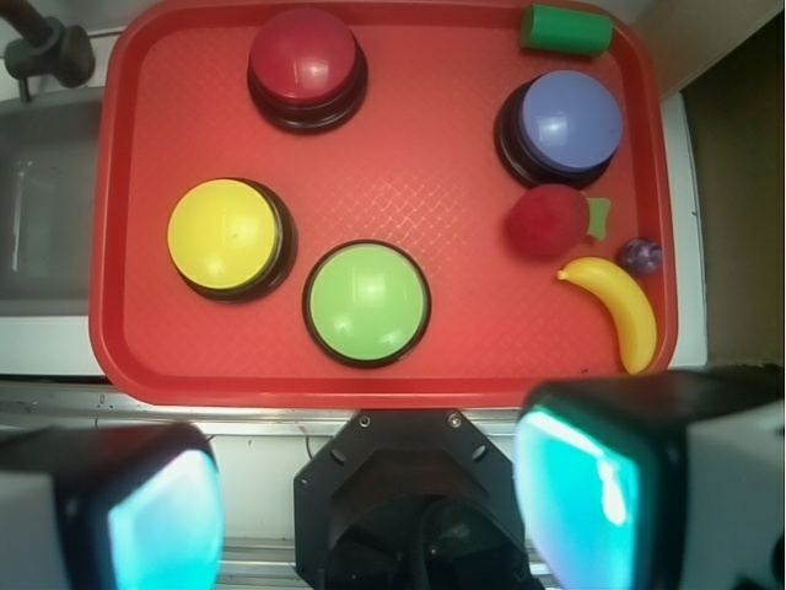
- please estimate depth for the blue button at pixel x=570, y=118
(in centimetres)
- 26.4 centimetres.
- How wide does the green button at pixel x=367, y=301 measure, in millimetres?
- 80 millimetres.
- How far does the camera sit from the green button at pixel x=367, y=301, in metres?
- 0.252 metres.
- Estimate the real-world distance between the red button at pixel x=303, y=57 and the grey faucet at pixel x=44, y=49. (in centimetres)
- 19.3 centimetres.
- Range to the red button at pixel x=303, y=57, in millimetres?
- 256 millimetres.
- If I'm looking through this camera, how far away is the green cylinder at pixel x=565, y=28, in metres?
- 0.277 metres.
